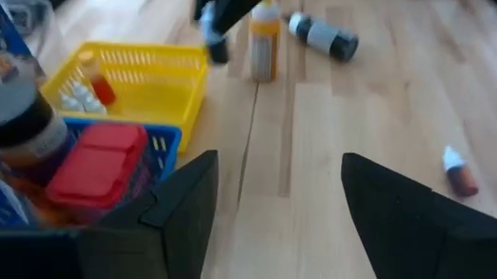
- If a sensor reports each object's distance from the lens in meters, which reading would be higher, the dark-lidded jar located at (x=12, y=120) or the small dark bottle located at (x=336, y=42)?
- The small dark bottle
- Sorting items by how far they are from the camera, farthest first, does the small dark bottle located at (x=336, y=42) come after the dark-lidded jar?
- No
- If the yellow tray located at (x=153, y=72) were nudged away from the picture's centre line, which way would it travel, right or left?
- Left
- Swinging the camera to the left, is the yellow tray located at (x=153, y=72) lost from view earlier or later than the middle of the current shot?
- Later
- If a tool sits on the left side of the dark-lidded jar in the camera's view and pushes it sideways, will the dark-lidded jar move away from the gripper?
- No
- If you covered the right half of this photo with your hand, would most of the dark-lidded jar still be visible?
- Yes
